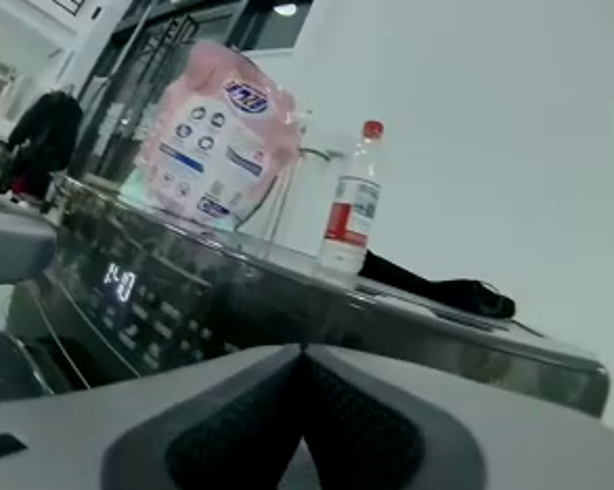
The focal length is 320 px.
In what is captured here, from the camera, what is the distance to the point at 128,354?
0.621 feet

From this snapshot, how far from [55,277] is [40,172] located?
289.8 centimetres

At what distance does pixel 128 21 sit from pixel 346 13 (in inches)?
125.24

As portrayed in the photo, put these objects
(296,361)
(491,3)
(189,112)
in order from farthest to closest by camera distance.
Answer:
(491,3) → (189,112) → (296,361)

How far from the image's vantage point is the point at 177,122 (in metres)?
0.388

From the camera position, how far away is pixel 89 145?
2539 millimetres

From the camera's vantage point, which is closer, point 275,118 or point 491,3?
point 275,118

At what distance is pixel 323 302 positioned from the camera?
0.149m

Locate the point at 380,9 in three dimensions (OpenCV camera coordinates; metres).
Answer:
(0.295, -0.925, 1.017)

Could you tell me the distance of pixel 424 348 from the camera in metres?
0.129

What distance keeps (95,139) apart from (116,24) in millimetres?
1787

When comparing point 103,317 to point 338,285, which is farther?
point 103,317

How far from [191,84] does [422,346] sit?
436 mm

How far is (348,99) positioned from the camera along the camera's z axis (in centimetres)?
102.7

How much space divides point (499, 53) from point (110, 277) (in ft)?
3.753

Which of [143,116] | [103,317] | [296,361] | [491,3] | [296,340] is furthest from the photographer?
[143,116]

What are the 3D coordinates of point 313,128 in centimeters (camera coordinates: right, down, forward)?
(2.2, -41.6, 107.6)

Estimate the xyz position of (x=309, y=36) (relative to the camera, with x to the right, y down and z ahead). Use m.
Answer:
(0.007, -0.885, 1.162)

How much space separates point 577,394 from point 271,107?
45.0 cm

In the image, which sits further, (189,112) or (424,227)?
(424,227)

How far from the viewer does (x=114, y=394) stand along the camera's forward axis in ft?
0.222

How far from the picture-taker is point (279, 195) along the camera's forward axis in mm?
1085

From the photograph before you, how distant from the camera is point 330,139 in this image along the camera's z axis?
103.6 centimetres
